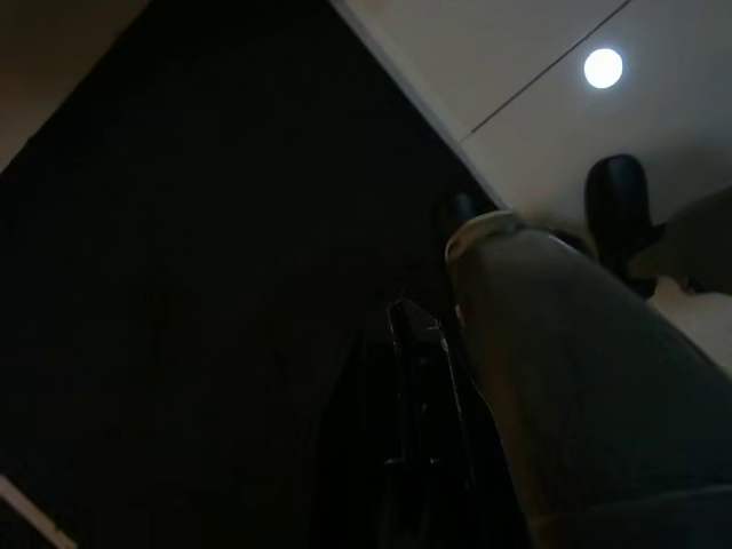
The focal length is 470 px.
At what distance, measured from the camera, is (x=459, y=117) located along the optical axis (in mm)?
579

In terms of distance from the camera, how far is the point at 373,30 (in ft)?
1.875

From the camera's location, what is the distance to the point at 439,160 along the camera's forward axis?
584 mm

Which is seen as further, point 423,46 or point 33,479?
point 33,479

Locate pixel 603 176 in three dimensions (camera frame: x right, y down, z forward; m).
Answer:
(0.286, -0.119, 0.567)

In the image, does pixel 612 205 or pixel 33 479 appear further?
pixel 33 479

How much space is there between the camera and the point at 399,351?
0.272 ft

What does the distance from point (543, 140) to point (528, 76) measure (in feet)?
0.260

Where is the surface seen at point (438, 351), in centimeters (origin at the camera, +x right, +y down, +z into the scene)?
(1.2, 1.4, 8.1)

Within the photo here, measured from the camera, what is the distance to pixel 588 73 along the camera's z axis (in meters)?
0.556

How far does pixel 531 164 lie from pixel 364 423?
567mm

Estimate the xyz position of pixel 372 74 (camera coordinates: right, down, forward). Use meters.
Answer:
(0.003, -0.247, 0.575)

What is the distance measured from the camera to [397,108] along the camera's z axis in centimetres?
57.9

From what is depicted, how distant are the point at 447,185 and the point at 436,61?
15.3 cm

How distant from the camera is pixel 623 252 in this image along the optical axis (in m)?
0.569

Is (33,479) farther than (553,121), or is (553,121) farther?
(33,479)

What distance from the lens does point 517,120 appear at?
0.574 meters

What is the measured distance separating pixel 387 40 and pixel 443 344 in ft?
1.885

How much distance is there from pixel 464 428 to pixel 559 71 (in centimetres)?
59.8

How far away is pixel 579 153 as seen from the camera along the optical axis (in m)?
0.571
